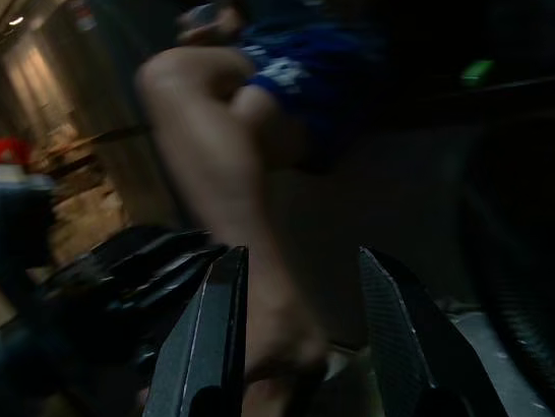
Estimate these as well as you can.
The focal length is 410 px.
Estimate the true distance between point (472, 70) and point (473, 221).
a: 0.105 m
b: 0.192 m
c: 0.353 m
c
Do you think point (472, 70) or point (0, 363) is closer to the camera?
a: point (0, 363)
b: point (472, 70)
a
Find the distance between point (0, 363) and point (155, 295).
a: 0.086 m
b: 0.174 m
a
I need to know which of point (45, 351) and point (200, 67) is farther from the camera.
a: point (45, 351)
b: point (200, 67)
b
Find which of point (473, 221) and point (155, 295) lies farther from the camera.
a: point (473, 221)
b: point (155, 295)
a
